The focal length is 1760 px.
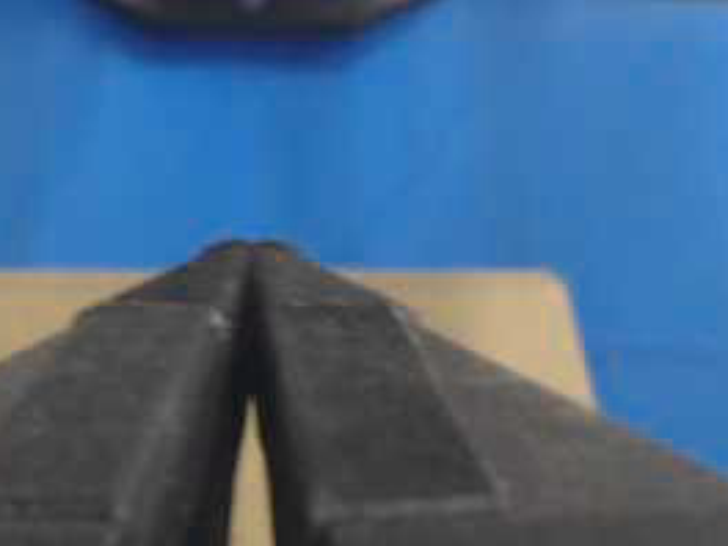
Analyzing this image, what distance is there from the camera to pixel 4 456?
10.5 cm

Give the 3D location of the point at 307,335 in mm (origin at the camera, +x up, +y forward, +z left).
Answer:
(-5, 130, 4)

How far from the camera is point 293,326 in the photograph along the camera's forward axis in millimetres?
133

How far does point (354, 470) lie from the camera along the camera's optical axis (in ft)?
0.340

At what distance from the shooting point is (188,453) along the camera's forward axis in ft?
0.414

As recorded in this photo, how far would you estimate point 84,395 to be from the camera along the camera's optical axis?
11.7 centimetres

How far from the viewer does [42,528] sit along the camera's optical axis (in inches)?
3.72

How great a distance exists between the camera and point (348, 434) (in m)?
0.110

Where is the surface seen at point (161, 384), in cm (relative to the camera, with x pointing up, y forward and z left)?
(-0.8, 11.9, 1.4)

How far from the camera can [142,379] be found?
12.1 cm

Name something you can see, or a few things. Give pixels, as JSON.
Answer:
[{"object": "cardboard box", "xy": [431, 315]}]
